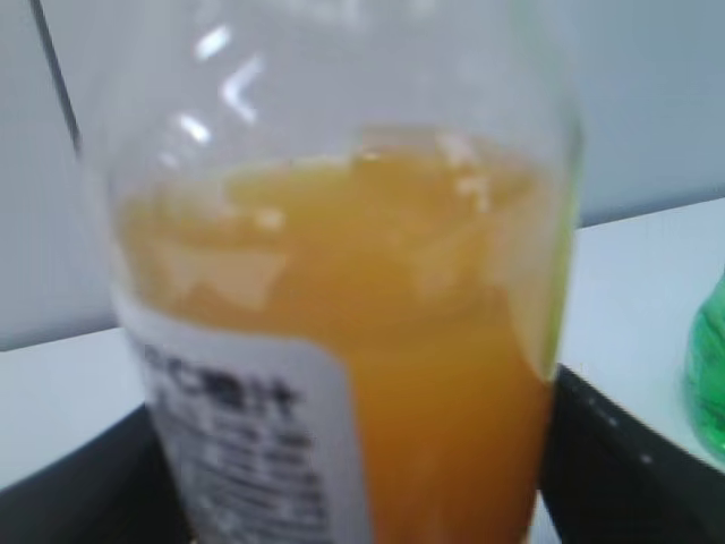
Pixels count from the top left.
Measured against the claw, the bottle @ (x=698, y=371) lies right.
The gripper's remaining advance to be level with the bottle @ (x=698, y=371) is 0.031 m.
